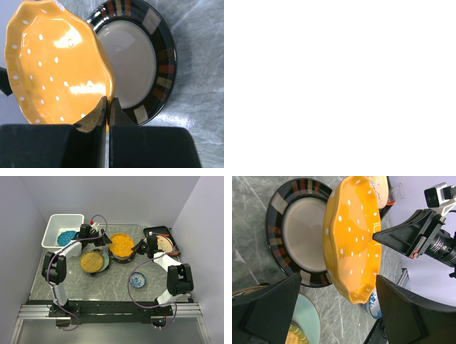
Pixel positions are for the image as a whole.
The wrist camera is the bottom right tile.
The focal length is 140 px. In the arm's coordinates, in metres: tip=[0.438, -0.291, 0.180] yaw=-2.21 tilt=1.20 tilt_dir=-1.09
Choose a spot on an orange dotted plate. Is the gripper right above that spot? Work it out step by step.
Orange dotted plate: at (353, 239)
Spot straight below the gripper: (338, 277)
Gap right in the picture ≈ 0.056 m
Gap up in the picture ≈ 0.059 m
Picture right, in the arm's axes = (cos(yaw), sin(yaw)) = (cos(-2.21), sin(-2.21)) = (-0.597, -0.803)
Picture up, in the arm's axes = (-sin(yaw), cos(yaw)) = (0.803, -0.597)
Move = gap right · picture right + gap up · picture up = 0.056 · (-0.597, -0.803) + 0.059 · (0.803, -0.597) = (0.014, -0.080) m
Target = tip + move = (0.438, -0.291) + (0.014, -0.080) = (0.452, -0.371) m
Distance to move = √(0.014² + (-0.080)²) = 0.081 m
Lined up (within 0.02 m)? 0.081 ≥ 0.02, so no
